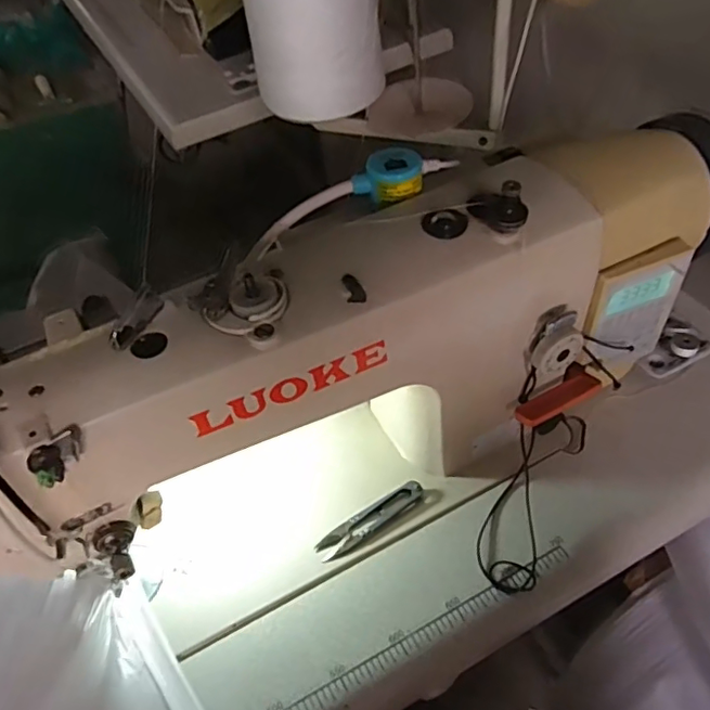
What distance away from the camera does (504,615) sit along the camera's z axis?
451 millimetres

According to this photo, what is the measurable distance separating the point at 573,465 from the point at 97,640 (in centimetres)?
41.8

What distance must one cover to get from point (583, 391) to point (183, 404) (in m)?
0.317

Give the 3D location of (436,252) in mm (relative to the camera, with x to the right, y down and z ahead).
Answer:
(53, -63, 402)

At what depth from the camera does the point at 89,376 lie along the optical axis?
0.353 metres

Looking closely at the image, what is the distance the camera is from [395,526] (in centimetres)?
50.2

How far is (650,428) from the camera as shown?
55.9 cm

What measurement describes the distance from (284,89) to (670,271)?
0.499 metres

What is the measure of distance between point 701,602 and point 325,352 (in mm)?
503

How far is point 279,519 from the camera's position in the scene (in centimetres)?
52.4

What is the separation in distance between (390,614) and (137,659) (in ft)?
0.640

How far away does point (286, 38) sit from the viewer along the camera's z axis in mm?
728

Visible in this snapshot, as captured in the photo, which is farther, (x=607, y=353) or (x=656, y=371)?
(x=656, y=371)

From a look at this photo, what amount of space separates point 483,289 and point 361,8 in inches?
18.24

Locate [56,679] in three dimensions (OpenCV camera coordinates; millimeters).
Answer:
(-213, 234, 422)

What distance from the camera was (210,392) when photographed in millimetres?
359

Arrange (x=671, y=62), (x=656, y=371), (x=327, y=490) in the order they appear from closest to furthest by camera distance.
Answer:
1. (x=327, y=490)
2. (x=656, y=371)
3. (x=671, y=62)

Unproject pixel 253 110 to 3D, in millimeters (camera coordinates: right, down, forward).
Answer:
(-162, -388, 1066)

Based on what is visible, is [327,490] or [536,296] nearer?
[536,296]

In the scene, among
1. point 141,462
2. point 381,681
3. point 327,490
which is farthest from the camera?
point 327,490

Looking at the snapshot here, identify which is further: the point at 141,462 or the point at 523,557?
the point at 523,557

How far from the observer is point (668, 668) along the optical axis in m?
0.593

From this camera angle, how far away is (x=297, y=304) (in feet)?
1.235
